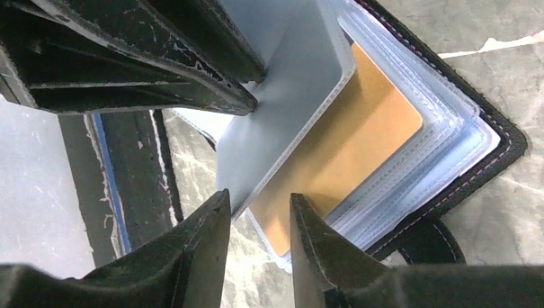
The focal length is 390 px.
Q: Distance of pixel (x=305, y=163) from the lens (inches)? A rough figure will do. Digits only.
A: 6
Q: When you look at this photo, can you tell me which of the two, pixel (x=186, y=69) or pixel (x=169, y=268), is positioned farther away from the camera that took it?
A: pixel (x=186, y=69)
Q: How far off is the gold-tan card near (x=349, y=149) from whoever took this picture (inches)? A rough figure will do. Digits only.
A: 5
